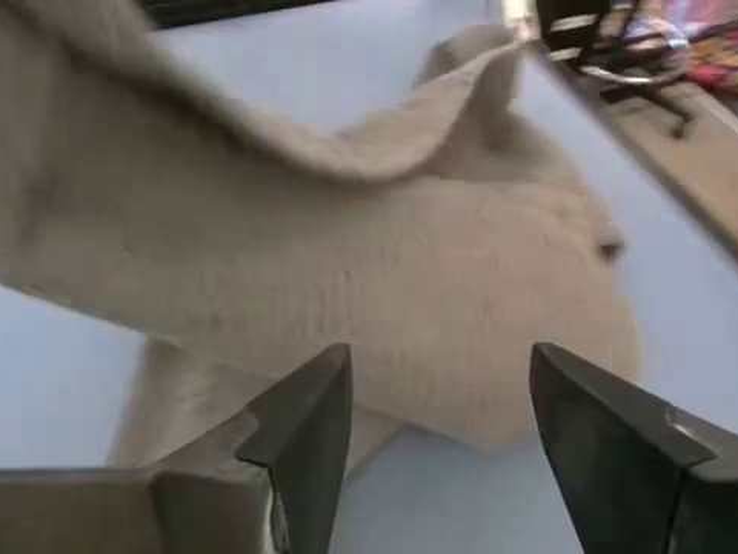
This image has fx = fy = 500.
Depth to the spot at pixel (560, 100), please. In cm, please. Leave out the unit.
39
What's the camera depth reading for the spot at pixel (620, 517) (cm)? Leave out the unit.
7
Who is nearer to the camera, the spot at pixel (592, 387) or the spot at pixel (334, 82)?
spot at pixel (592, 387)
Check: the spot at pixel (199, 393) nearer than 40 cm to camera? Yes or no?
yes
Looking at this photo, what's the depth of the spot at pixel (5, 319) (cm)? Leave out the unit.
25
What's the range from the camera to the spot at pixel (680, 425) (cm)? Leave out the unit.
7
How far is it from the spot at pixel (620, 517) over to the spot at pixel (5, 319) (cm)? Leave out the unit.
28
